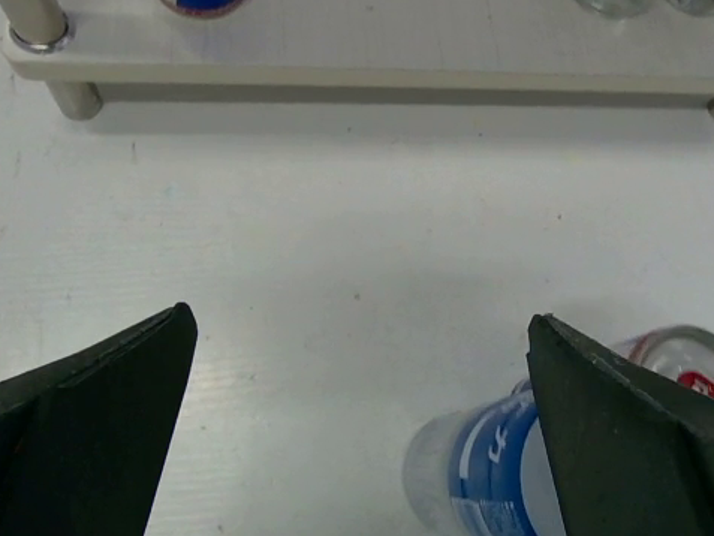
camera depth of point <340, 44> (cm): 32.8
camera depth of point <395, 255> (cm): 36.2
camera depth of point <220, 47> (cm): 31.6
camera depth of point <48, 250> (cm): 33.4
